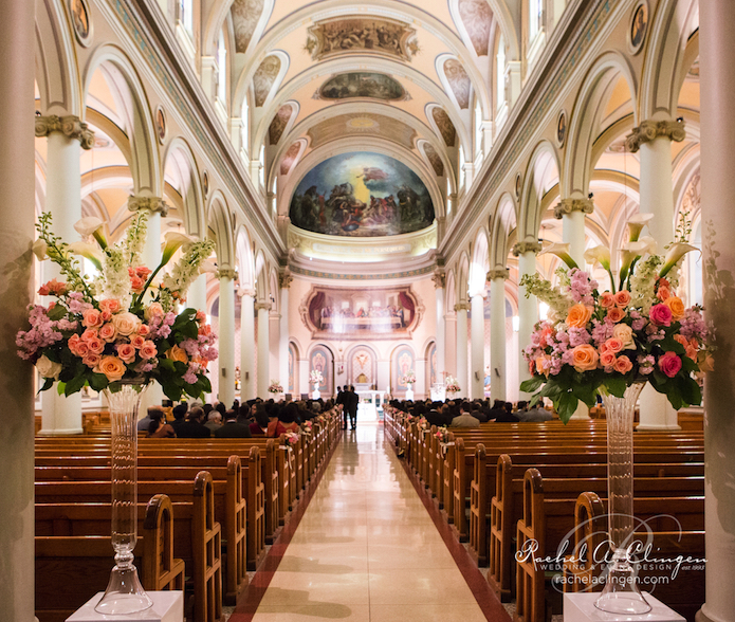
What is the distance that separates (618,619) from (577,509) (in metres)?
0.81

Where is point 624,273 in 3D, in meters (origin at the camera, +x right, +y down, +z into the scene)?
(1.24, -0.18, 3.04)

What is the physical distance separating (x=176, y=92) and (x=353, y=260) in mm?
19735

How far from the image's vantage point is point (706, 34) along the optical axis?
2980 millimetres

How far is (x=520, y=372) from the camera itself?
52.5 feet

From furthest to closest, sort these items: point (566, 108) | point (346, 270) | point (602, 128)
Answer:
point (346, 270)
point (602, 128)
point (566, 108)

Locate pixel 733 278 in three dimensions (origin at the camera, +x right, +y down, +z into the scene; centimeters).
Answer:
(158, -14, 272)

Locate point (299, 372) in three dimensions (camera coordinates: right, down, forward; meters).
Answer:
(-3.27, 2.99, 30.48)

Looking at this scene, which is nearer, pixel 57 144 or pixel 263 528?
pixel 263 528

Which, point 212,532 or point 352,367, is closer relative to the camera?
point 212,532

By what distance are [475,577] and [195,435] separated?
4.28 meters

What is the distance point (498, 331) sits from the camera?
18203 millimetres

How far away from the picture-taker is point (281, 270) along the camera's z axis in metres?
28.8

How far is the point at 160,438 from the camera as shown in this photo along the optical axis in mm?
7758

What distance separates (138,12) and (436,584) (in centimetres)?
945

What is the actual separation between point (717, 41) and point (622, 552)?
2.36 metres

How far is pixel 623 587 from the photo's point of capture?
9.18 feet

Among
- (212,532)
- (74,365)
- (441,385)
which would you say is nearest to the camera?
(74,365)

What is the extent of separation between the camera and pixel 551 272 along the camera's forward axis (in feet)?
95.5

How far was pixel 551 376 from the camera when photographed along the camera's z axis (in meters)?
2.95

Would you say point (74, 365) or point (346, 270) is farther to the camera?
point (346, 270)

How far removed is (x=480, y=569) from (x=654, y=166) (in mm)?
5929

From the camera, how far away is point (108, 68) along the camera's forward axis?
9766 mm
